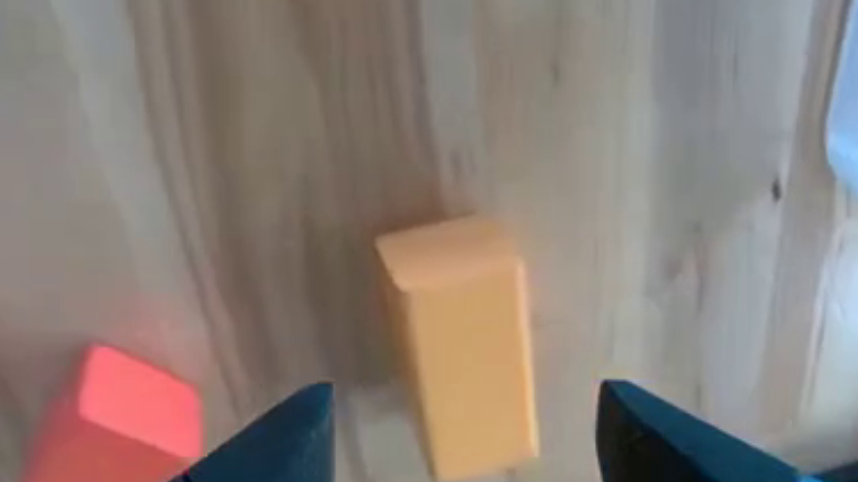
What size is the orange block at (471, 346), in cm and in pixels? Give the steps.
Real size ≈ 6.5 cm
Edges: (442, 222), (502, 471)
Size in pixels = √((502 - 442)² + (471 - 222)²) = 256 px
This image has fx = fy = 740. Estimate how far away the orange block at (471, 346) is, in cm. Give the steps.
Depth = focal length · real size / size in pixels = 740 · 6.5 / 256 = 18.8 cm
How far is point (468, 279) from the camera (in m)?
0.166
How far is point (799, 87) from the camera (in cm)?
20.5
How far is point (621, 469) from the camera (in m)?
0.096
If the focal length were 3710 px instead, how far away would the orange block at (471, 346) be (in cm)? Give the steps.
Depth = focal length · real size / size in pixels = 3710 · 6.5 / 256 = 94.2 cm
